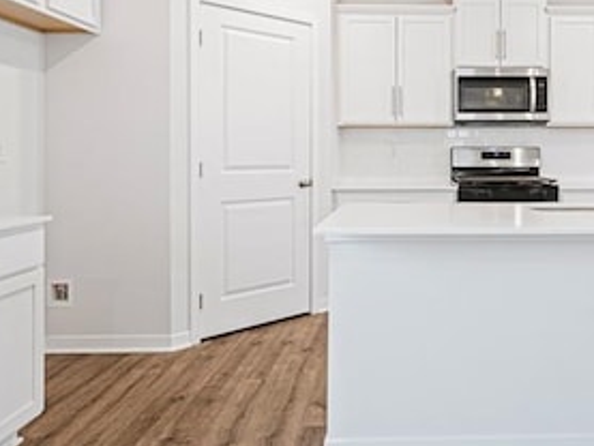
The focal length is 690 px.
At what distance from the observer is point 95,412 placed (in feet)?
10.6

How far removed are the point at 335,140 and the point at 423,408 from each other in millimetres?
2899

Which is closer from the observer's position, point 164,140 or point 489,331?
point 489,331

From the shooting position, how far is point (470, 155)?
524 cm

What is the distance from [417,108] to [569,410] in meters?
2.98

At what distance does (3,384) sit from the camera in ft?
8.70

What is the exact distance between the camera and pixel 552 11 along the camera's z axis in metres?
4.77

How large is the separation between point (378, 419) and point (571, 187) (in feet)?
10.8

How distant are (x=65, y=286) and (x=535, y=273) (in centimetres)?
273

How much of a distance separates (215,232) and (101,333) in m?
0.80

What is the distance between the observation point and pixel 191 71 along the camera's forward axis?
13.3 ft

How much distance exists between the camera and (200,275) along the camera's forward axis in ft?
13.8

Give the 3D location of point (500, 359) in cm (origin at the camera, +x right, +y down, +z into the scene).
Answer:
(74, 49, 245)

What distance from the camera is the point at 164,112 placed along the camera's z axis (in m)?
3.99

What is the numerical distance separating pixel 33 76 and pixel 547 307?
2945 millimetres

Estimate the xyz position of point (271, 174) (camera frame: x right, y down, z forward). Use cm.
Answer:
(-14, -32, 446)

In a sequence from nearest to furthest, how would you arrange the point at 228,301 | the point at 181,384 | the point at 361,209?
the point at 361,209 < the point at 181,384 < the point at 228,301

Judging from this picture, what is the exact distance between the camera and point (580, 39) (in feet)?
15.7

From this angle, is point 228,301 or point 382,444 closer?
point 382,444

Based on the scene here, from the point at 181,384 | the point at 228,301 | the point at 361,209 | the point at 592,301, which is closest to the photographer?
the point at 592,301

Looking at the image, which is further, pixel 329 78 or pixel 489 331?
pixel 329 78

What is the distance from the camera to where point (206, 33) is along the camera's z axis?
13.4ft

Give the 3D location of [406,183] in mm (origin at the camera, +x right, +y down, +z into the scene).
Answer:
(834, -300, 5125)
